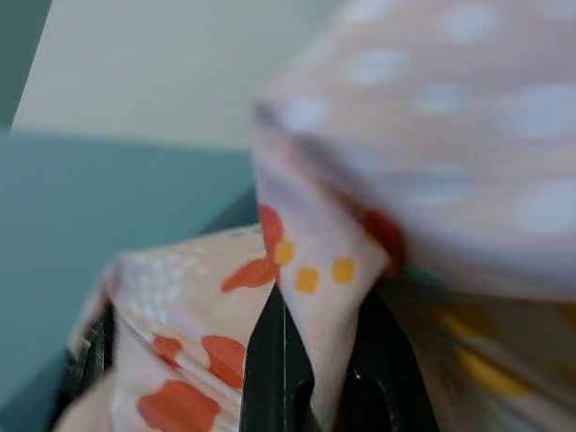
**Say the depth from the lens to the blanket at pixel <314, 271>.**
Close to 7.0 cm.

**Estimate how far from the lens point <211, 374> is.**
Approximately 11.6 cm.

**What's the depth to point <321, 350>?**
Its depth is about 6.8 cm.

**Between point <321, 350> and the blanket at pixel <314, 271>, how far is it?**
Around 1.4 cm, point to point.

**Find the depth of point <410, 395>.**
Depth: 6.5 cm.

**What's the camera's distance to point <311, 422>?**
About 6.5 cm.

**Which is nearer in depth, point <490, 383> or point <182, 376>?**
Point <490, 383>, I think.

